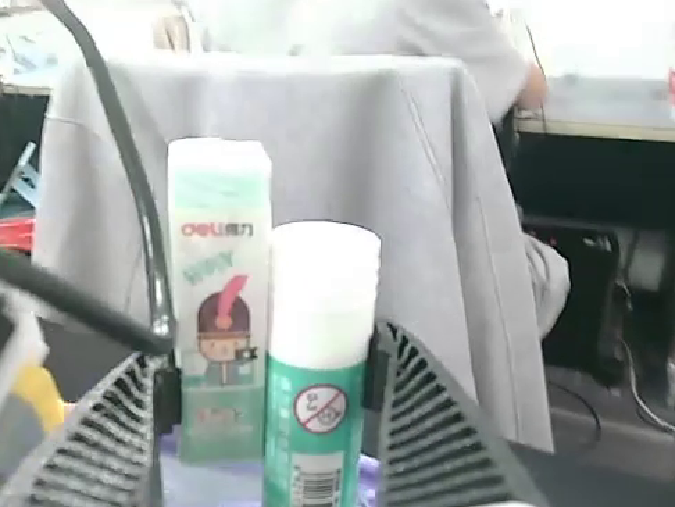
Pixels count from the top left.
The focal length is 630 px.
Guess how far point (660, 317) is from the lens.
The depth is 153.8 cm.

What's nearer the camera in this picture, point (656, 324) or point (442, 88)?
Should be point (442, 88).

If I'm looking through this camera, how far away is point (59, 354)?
It's roughly 50.9 cm from the lens.

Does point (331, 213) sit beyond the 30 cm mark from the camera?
yes

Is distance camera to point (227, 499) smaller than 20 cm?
no

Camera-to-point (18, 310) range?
The camera is 14.0 cm from point (18, 310).

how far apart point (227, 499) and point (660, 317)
My estimate is 142.1 cm.

